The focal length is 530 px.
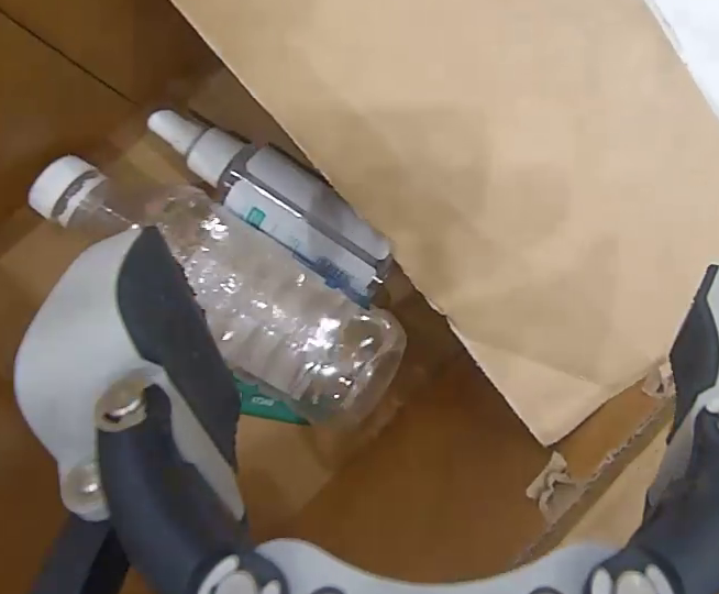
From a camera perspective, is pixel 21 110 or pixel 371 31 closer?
pixel 371 31

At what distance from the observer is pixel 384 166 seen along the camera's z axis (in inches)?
7.25

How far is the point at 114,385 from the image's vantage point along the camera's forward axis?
0.289ft

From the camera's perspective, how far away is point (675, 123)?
16.2 cm

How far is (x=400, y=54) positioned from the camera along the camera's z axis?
172mm

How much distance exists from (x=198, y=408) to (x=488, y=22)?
147 mm

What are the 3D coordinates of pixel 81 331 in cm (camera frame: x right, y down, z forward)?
(-4.4, 0.5, 9.0)

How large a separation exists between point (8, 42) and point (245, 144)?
11.3cm

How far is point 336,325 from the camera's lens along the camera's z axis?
0.854 ft

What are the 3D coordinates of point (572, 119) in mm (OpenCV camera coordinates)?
(73, -61, 168)

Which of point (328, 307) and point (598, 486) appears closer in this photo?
point (598, 486)

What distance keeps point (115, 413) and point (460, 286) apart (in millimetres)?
131

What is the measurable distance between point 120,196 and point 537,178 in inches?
8.34

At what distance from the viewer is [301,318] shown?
0.26 m

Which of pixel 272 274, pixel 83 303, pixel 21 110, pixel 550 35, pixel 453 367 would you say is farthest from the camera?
pixel 453 367

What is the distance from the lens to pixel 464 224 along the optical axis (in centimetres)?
18.5

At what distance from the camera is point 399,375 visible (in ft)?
1.04

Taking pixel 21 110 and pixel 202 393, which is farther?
pixel 21 110

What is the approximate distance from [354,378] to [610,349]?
4.98 inches

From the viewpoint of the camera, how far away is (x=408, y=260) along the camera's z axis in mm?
192

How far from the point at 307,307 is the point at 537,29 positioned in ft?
0.52

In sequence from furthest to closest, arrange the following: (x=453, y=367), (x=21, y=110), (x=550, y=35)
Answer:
(x=453, y=367) → (x=21, y=110) → (x=550, y=35)

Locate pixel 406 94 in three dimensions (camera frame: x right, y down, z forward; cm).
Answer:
(1.6, -7.0, 17.6)
